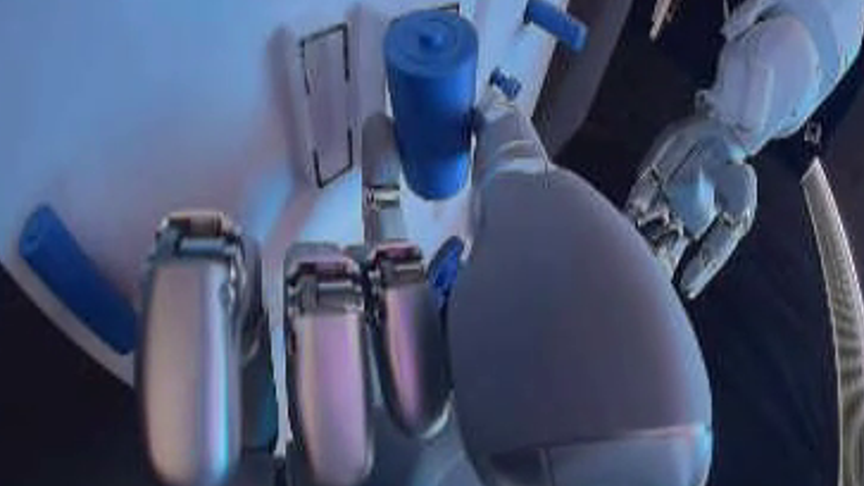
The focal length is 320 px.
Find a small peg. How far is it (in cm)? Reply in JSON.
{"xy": [555, 20], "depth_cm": 19.3}
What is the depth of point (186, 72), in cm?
7.3
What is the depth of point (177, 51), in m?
0.067
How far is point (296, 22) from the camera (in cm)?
9.4
